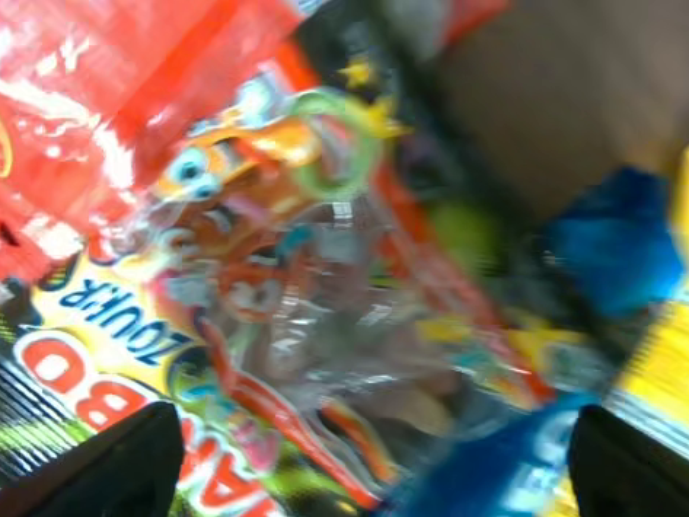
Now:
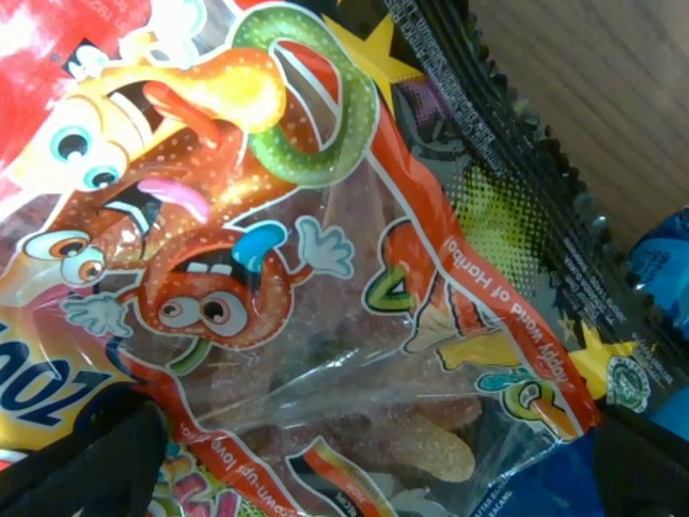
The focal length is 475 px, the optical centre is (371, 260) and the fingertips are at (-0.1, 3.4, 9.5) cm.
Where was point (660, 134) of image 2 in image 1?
[577, 149]
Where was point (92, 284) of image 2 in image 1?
[189, 269]
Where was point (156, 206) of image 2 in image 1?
[233, 215]
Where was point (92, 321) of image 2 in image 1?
[185, 295]
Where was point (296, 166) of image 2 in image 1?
[321, 188]
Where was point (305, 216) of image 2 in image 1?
[323, 223]
